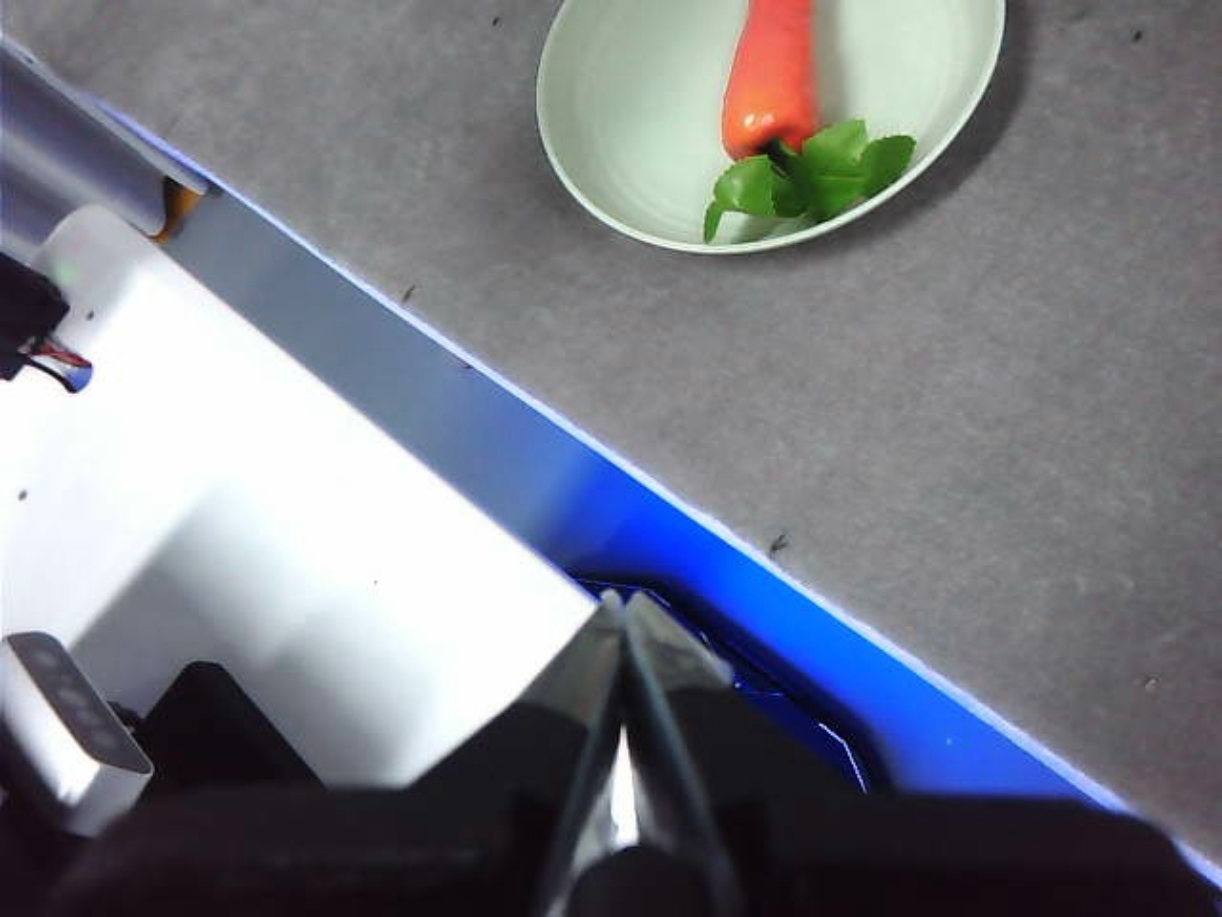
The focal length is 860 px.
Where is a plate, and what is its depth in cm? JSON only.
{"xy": [634, 71], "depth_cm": 40.8}
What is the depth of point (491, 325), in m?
0.393
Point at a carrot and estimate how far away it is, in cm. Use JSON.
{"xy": [770, 104], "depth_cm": 33.3}
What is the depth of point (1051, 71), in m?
0.345
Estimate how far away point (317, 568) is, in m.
0.382
